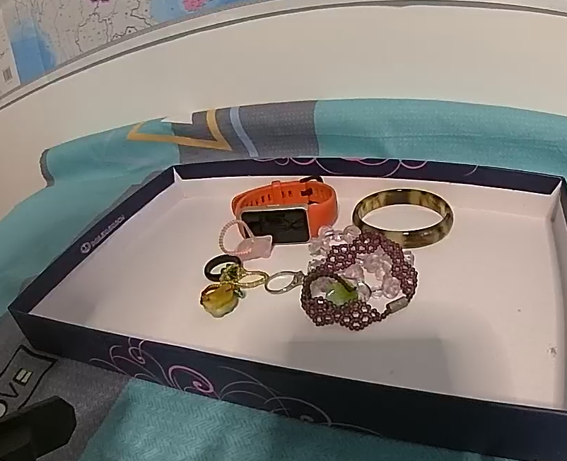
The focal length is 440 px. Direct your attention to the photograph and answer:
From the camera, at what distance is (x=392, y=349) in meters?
0.175

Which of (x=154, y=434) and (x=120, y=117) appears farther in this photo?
(x=120, y=117)

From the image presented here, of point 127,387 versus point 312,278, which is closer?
point 127,387

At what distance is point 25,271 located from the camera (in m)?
0.332

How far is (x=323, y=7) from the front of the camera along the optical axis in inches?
14.20

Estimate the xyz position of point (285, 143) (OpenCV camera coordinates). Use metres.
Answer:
(0.000, -0.086, 0.424)

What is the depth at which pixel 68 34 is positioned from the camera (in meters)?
0.485

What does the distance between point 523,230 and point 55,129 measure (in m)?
0.619

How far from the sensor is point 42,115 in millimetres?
580

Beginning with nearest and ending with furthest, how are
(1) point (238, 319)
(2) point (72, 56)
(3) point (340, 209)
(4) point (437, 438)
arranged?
(4) point (437, 438) < (1) point (238, 319) < (3) point (340, 209) < (2) point (72, 56)

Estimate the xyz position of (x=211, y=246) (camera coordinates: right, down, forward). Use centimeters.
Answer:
(-4.7, 0.9, 28.2)

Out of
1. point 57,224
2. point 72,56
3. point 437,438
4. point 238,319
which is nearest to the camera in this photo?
point 437,438

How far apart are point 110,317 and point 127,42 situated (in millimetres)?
366

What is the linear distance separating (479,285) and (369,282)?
0.056m

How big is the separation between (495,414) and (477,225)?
15.9 cm

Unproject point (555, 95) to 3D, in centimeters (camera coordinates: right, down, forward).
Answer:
(21.9, -13.1, 30.6)

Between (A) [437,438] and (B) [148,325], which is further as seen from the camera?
(B) [148,325]

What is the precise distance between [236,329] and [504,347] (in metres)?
0.125

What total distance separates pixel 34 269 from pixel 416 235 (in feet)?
0.989

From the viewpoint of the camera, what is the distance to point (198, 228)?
30.8cm

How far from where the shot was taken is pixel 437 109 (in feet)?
1.148

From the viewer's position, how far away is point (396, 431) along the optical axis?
0.133m

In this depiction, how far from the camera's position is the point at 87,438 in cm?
16.6
